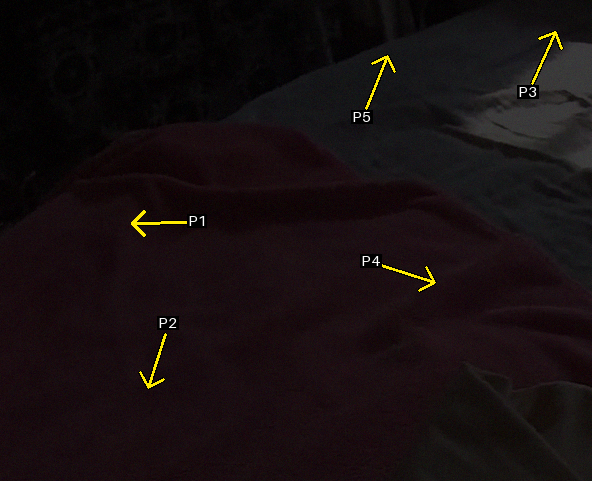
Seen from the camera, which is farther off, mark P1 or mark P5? Mark P5.
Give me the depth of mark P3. 56.3 cm.
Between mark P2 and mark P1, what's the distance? 13.9 cm.
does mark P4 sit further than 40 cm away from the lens No.
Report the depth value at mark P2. 28.9 cm.
